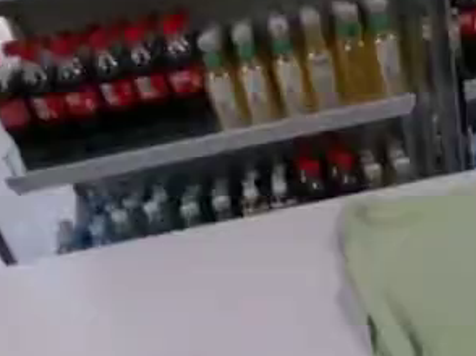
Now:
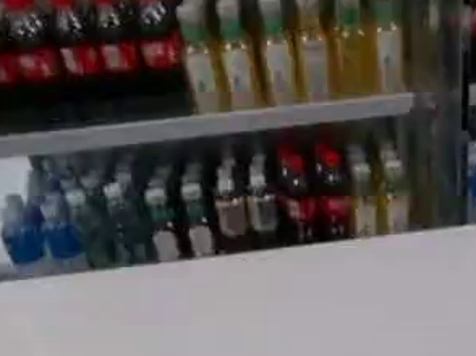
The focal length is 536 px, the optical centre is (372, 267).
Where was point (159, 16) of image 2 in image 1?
[183, 48]
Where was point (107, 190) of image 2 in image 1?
[146, 208]
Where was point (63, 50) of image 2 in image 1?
[102, 86]
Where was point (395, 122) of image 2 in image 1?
[401, 124]
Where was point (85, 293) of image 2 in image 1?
[150, 251]
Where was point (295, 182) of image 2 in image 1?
[314, 185]
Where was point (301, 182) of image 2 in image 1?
[319, 185]
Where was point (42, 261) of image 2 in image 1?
hidden
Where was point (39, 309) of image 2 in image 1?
[117, 265]
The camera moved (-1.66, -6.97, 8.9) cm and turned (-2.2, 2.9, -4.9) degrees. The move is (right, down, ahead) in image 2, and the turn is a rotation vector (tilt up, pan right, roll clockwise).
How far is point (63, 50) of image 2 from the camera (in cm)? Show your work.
Match in image 1: (102, 86)
Lens distortion: small
Corrected for the turn = (102, 86) rotated by (2.2, -2.9, 4.9) degrees = (81, 33)
Parallax in x = 81 - 63 = 18 px
Pixels from centre = 81 - 372 = -291 px
Depth = (focal length * move right - pixels from centre * move ahead) / parallax = (536 * (-1.66) - (-291) * 8.9) / 18 = (-889.76 - (-2589.9)) / 18 = 1700.14 / 18 = 94.5 cm
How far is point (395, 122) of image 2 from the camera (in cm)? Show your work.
Match in image 1: (401, 124)
Lens distortion: small
Corrected for the turn = (401, 124) rotated by (2.2, -2.9, 4.9) degrees = (387, 104)
Parallax in y = 104 - 122 = -18 px
Pixels from centre = 104 - 267 = -163 px
Depth = (focal length * move down - pixels from centre * move ahead) / parallax = (536 * (-6.97) - (-163) * 8.9) / (-18) = (-3735.92 - (-1450.7)) / (-18) = -2285.22 / (-18) = 127.0 cm
